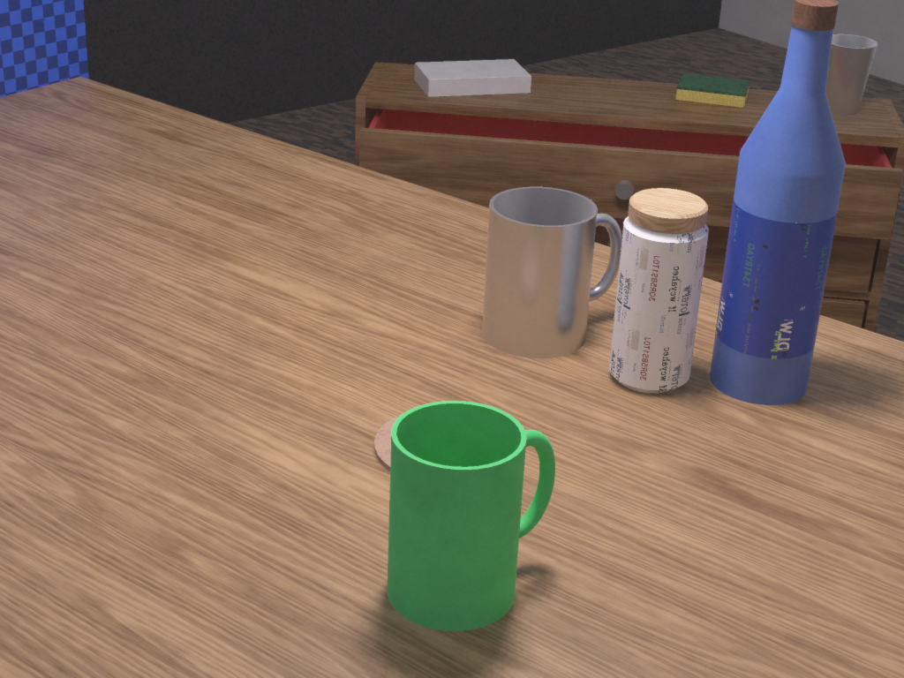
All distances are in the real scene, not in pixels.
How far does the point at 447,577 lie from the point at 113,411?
0.345 metres

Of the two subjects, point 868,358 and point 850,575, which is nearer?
point 850,575

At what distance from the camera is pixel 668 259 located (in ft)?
3.564

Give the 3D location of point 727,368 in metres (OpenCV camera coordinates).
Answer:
(0.211, 0.023, 1.138)

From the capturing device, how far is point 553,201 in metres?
1.214

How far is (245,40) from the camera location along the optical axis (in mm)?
3900

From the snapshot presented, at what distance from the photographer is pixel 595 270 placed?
134.8cm

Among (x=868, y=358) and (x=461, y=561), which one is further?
(x=868, y=358)

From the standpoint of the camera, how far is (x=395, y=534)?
34.07 inches

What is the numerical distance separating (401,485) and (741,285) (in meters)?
0.377

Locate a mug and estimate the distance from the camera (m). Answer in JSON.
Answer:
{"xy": [460, 512], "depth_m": 0.834}

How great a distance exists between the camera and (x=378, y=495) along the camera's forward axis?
0.998 metres

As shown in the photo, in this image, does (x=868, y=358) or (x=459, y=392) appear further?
(x=868, y=358)

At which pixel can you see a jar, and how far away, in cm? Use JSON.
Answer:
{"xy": [659, 290], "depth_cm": 109.8}

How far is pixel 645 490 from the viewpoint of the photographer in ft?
3.341

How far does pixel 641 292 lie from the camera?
3.622 ft

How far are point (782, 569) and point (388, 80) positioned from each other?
4.806 feet

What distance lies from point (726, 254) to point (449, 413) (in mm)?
328

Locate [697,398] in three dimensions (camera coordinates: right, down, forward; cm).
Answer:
(18.9, 4.6, 113.9)
